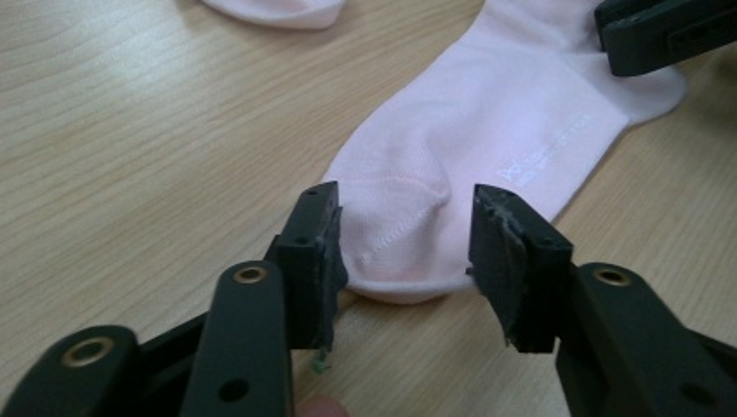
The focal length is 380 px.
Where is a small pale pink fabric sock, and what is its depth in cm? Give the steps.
Position in the image: (508, 119)
Edges: (419, 76), (548, 218)
Size in pixels = √((548 - 419)² + (218 - 76)²) = 192 px
Physical size ≈ 7.3 cm
Depth = focal length · physical size / size in pixels = 380 · 7.3 / 192 = 14.4 cm
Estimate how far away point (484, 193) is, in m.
0.09
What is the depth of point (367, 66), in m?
0.15
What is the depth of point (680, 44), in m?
0.14
